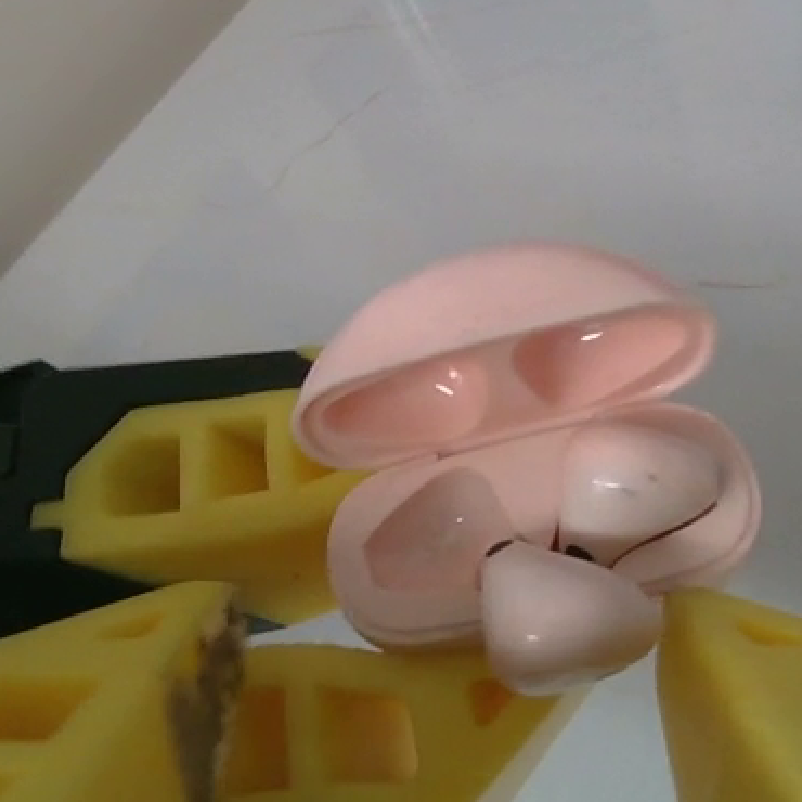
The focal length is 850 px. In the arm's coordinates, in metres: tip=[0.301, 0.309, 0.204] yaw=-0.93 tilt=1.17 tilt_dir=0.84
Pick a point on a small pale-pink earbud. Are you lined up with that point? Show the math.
Small pale-pink earbud: at (566, 621)
Going straight down, the gripper lands at: (448, 627)
Gap right in the image ~ 0.017 m
Gap up in the image ~ -0.005 m
Image right, in the arm's axes = (cos(yaw), sin(yaw)) = (cos(-0.93), sin(-0.93)) = (0.598, -0.802)
Image up, in the arm's axes = (-sin(yaw), cos(yaw)) = (0.802, 0.598)
Move = gap right * image right + gap up * image up = 0.017 * (0.598, -0.802) + (-0.005) * (0.802, 0.598) = (0.006, -0.017) m
Target = tip + move = (0.301, 0.309) + (0.006, -0.017) = (0.307, 0.292) m
Length of the move = sqrt(0.006**2 + (-0.017)**2) = 0.018 m
Lined up (within 0.02 m)? 0.018 < 0.02, so yes
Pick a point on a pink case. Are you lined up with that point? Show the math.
Pink case: at (514, 371)
Going straight down, the gripper lands at: (448, 627)
Gap right in the image ~ 0.016 m
Gap up in the image ~ 0.021 m
Image right, in the arm's axes = (cos(yaw), sin(yaw)) = (cos(-0.93), sin(-0.93)) = (0.598, -0.802)
Image up, in the arm's axes = (-sin(yaw), cos(yaw)) = (0.802, 0.598)
Move = gap right * image right + gap up * image up = 0.016 * (0.598, -0.802) + 0.021 * (0.802, 0.598) = (0.026, 0.000) m
Target = tip + move = (0.301, 0.309) + (0.026, 0.000) = (0.327, 0.309) m
Length of the move = sqrt(0.026**2 + 0.000**2) = 0.026 m
Lined up (within 0.02 m)? 0.026 >= 0.02, so no
